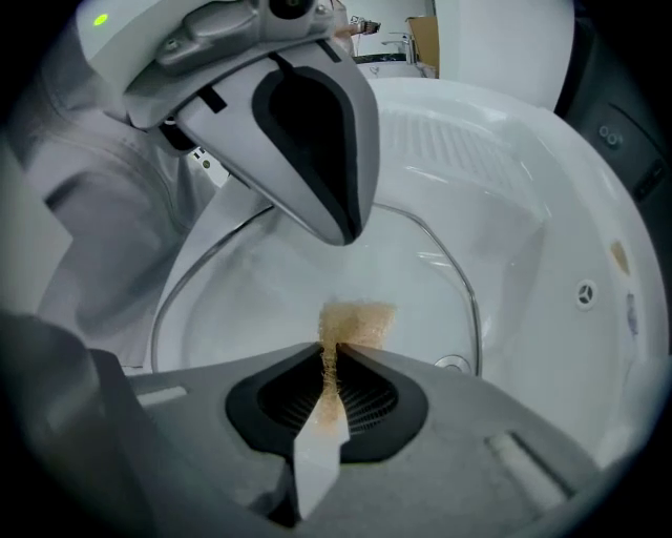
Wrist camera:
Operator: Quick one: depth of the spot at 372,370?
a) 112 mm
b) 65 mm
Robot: b
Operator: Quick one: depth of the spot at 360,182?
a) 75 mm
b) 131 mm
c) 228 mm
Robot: a
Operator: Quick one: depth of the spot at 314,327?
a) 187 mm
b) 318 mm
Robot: a
